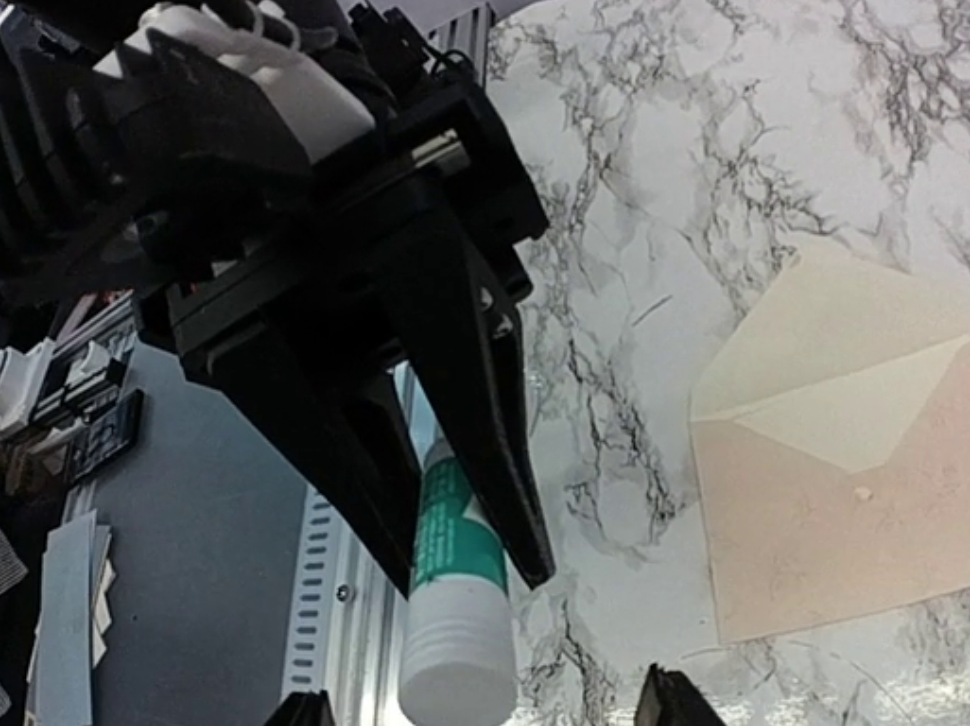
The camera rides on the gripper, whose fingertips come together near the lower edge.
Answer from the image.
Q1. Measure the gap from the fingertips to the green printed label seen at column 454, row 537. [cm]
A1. 3.9 cm

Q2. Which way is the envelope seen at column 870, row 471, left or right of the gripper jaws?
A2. Right

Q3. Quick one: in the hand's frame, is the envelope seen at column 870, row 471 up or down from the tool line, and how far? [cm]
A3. 5.3 cm down

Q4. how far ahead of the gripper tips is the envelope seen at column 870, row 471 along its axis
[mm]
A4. 146 mm

